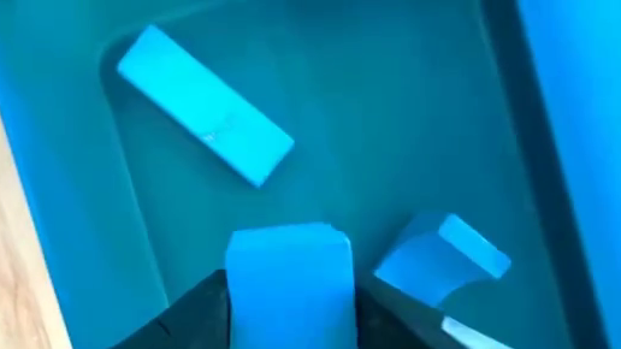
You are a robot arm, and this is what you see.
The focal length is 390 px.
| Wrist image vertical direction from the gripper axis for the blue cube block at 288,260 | up |
